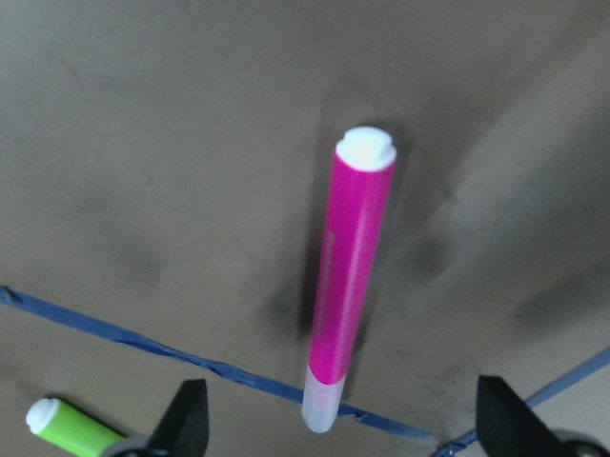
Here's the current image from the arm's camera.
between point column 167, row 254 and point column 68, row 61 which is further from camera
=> I think point column 167, row 254.
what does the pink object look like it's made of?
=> it looks like it's made of plastic.
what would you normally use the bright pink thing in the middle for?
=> writing or drawing
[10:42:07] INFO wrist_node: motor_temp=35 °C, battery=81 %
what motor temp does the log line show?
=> 35 °c
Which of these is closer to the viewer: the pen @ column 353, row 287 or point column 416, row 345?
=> The pen @ column 353, row 287, I think.
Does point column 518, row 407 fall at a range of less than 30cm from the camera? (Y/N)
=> Y
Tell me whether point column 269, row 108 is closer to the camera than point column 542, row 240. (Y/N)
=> Y
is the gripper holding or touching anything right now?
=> no, it doesn't look like it's holding or touching anything.
